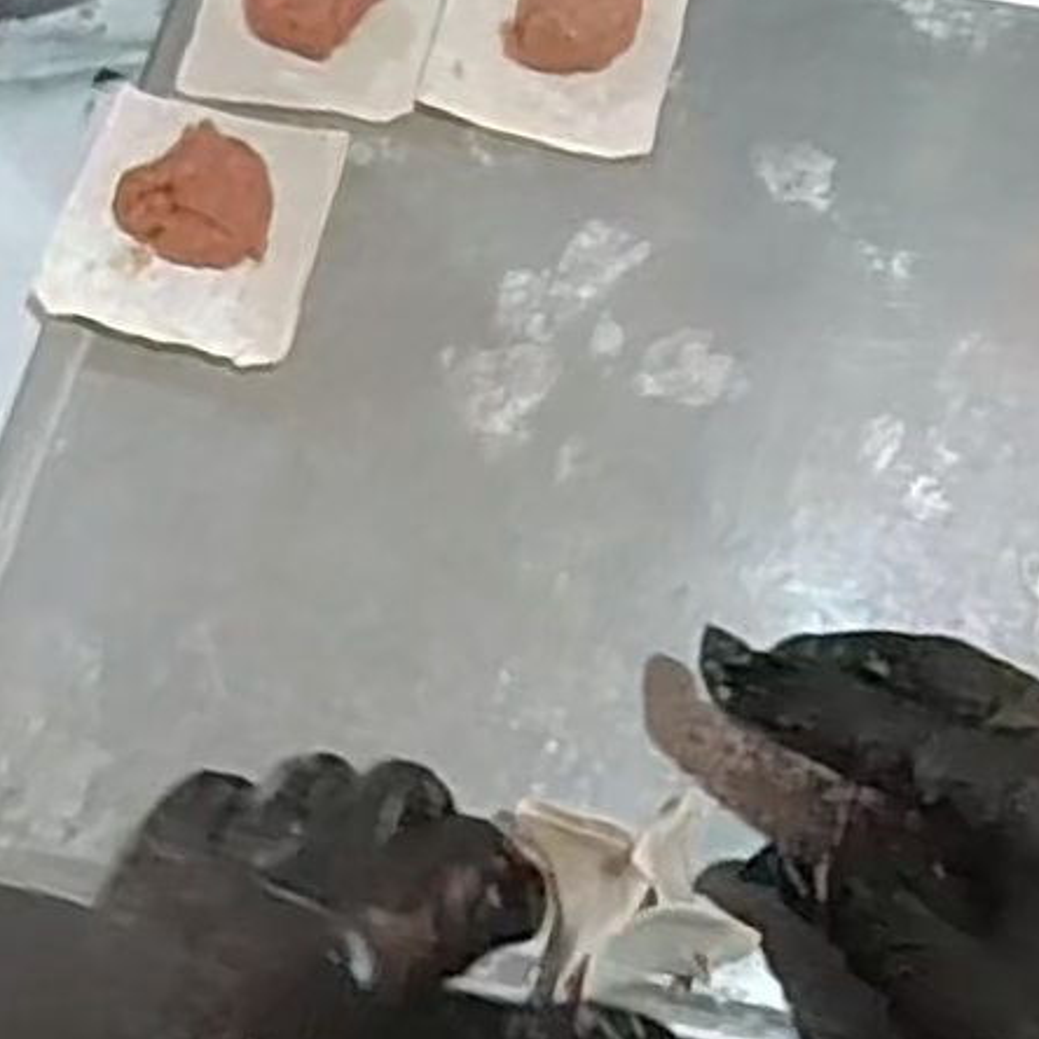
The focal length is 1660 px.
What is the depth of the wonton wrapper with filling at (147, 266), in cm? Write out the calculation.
Opposite edges: (69, 190), (315, 257)
True size ~ 7.2 cm
Size in pixels = sqrt((315 - 69)**2 + (257 - 190)**2) = 255 px
Distance = focal length * true size / size in pixels = 1660 * 7.2 / 255 = 46.9 cm
